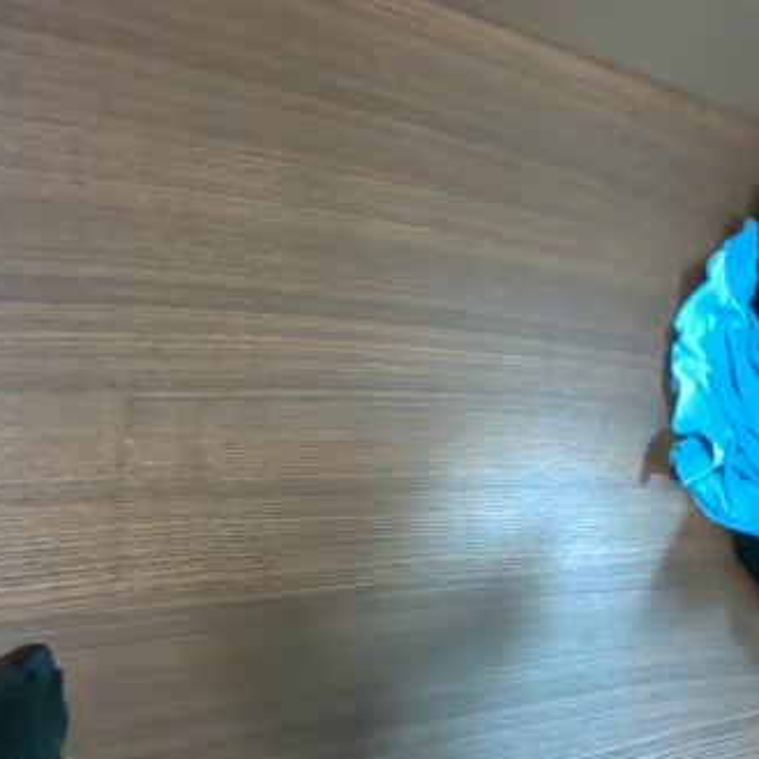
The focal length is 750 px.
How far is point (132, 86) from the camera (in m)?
0.39
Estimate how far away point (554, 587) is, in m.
0.48
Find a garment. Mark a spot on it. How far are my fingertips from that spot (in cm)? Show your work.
Where the fingertips would meet: pixel (422, 681), depth ≈ 9.5 cm
Garment: pixel (744, 448), depth ≈ 56.9 cm
Ahead = object depth - fingertip depth = 56.9 - 9.5 = 47.4 cm
Right of the fingertips ≈ 24.1 cm
Down from the fingertips ≈ -0.9 cm
Distance = √(ahead² + right² + down²) = √(47.4² + 24.1² + (-0.9)²) = 53.2 cm
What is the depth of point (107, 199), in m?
0.38
